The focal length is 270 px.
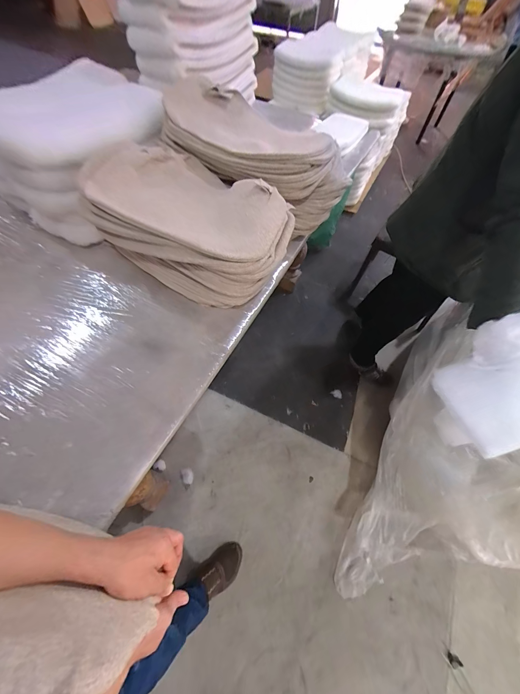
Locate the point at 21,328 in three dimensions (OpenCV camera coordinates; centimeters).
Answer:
(-58.2, -4.6, 65.7)

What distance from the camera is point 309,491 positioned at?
1.167 metres

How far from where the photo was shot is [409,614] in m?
0.958

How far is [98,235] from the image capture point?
78.9 cm

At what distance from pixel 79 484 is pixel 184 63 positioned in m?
1.188

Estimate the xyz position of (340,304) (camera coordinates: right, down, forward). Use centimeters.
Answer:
(51.8, -27.2, 173.3)

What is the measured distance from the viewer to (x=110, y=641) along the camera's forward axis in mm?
296

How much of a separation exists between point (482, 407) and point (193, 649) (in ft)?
3.857

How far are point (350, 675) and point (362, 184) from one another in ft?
8.613

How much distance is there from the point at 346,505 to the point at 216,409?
712 mm

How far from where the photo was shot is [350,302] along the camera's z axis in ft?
5.607

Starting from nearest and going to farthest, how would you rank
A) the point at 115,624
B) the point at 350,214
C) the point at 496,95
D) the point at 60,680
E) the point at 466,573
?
the point at 60,680
the point at 115,624
the point at 496,95
the point at 466,573
the point at 350,214

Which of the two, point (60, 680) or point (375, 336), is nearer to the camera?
point (60, 680)

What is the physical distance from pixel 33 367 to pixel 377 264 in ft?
5.876

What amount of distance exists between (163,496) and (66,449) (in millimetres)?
719

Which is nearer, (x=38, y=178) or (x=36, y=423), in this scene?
(x=36, y=423)

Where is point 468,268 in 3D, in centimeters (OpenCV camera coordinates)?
(58.6, -22.0, 75.7)

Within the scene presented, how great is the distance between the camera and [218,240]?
569 mm

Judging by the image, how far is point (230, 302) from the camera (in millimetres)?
659

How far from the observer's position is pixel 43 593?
0.326 metres

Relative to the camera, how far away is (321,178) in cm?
69.5

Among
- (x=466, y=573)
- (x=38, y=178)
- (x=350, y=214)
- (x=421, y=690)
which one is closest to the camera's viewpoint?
(x=38, y=178)

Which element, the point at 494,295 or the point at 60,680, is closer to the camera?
the point at 60,680
